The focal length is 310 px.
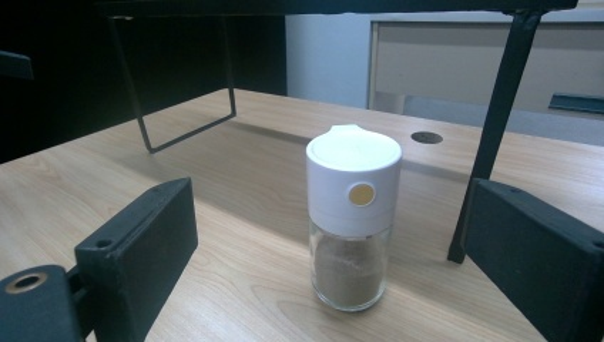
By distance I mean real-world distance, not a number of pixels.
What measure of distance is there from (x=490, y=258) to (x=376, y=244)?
0.17m

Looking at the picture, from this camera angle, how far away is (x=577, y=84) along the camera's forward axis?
4.522 feet

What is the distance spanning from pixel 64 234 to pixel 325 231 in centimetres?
36.7

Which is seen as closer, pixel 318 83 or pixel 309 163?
pixel 309 163

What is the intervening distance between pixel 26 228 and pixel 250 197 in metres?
0.30

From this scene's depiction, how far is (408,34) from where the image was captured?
169.0 cm

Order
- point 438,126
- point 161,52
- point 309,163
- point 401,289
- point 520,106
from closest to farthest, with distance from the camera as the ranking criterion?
point 309,163, point 401,289, point 438,126, point 161,52, point 520,106

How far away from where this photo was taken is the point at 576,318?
6.4 cm

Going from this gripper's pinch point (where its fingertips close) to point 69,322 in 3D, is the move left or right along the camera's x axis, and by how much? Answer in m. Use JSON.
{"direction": "left", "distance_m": 0.043}

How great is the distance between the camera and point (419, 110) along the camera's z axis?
80.96 inches

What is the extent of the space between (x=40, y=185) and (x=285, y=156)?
0.42m

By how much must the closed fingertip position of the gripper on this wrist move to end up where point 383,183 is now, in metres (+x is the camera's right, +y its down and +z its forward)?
(0.050, 0.002, 0.110)

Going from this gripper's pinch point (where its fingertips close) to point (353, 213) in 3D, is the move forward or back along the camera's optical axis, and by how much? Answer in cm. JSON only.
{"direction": "forward", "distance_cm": 11.8}

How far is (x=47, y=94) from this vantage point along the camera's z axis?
98.6cm

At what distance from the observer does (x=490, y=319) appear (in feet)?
0.93

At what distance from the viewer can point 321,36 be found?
197.0 centimetres

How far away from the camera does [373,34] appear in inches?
70.25

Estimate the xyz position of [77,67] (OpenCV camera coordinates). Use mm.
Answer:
(-756, -347, 1036)

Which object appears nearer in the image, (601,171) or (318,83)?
(601,171)

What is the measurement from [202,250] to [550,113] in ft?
5.74

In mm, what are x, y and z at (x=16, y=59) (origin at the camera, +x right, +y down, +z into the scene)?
(-403, -157, 435)

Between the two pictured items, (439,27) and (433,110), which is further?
(433,110)

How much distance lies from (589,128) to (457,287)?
1688 mm

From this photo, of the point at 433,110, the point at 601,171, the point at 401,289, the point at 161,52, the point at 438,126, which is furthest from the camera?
the point at 433,110

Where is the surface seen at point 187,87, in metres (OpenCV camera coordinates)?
(-0.515, -0.374, 1.391)

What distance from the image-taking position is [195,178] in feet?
1.72

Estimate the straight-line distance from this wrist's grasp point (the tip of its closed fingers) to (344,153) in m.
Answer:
0.13
